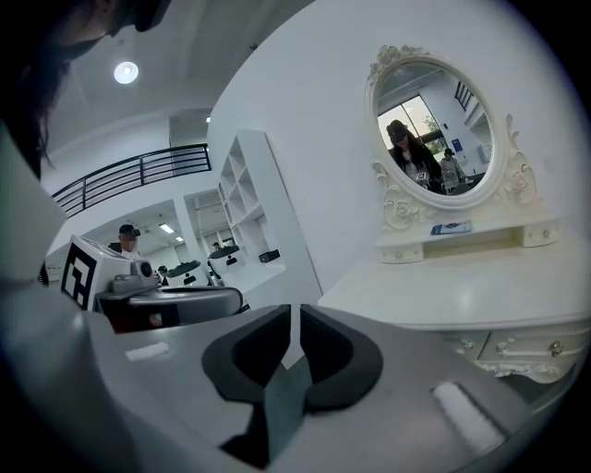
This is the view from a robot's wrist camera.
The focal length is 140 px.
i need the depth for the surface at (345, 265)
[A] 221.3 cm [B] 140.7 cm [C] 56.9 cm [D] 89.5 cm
[D] 89.5 cm
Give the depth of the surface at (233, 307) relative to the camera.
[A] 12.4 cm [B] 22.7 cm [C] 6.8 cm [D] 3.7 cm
[A] 12.4 cm
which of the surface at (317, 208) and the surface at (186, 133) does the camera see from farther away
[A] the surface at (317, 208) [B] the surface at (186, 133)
[B] the surface at (186, 133)
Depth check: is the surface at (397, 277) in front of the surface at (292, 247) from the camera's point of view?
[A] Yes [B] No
[A] Yes
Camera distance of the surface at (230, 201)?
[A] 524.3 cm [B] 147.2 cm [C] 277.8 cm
[B] 147.2 cm
